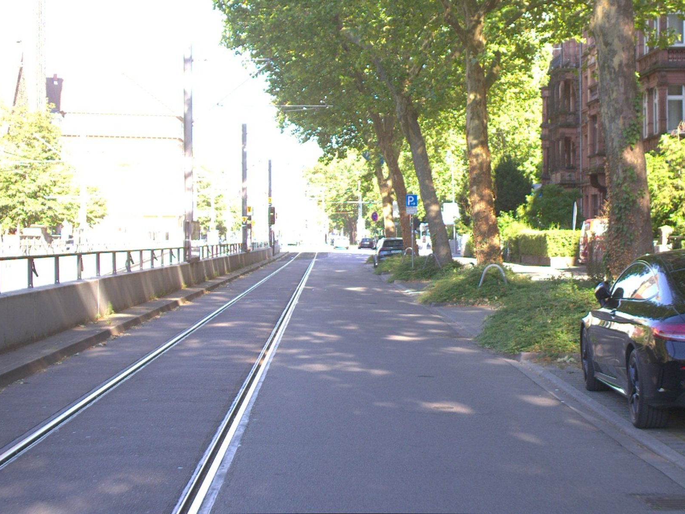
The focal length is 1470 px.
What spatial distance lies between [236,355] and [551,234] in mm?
48147

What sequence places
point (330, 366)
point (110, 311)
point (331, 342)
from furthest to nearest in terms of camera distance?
point (110, 311), point (331, 342), point (330, 366)

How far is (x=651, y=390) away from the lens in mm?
11456

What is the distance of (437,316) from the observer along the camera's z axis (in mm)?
28583

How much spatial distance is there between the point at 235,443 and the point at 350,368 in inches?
232

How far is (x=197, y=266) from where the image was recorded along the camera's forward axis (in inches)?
1554

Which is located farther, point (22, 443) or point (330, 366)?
point (330, 366)

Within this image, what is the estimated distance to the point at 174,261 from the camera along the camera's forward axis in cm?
3551

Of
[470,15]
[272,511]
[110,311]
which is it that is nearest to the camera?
[272,511]

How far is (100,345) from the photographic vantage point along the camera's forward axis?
20.0m

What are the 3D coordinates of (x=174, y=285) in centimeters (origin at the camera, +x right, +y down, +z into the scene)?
(-391, 65, 3403)

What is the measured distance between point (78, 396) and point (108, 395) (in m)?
0.29

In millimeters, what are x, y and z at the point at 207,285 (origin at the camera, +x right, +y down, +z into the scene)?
(-3769, 807, 40956)

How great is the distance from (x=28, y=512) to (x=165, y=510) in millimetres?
752

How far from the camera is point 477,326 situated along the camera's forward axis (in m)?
25.6

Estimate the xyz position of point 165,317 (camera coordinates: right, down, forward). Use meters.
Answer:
(-3.32, 1.13, 27.57)

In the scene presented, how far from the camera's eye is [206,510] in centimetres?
825

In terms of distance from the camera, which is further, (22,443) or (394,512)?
(22,443)

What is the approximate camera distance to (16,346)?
56.7ft

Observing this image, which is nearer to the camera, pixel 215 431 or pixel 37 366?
pixel 215 431

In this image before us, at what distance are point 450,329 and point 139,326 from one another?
5.29 meters

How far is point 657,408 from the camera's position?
11375 mm

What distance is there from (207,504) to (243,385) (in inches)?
266
